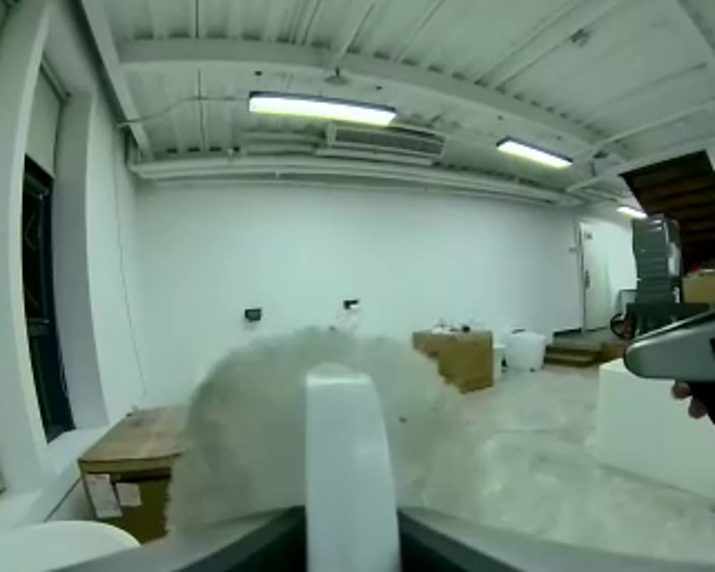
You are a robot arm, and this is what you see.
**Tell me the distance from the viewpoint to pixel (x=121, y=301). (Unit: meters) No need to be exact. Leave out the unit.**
2.2

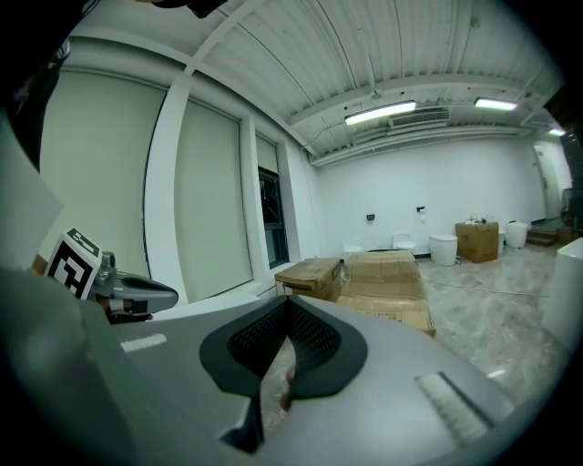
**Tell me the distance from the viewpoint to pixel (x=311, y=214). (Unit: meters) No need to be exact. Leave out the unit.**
2.7

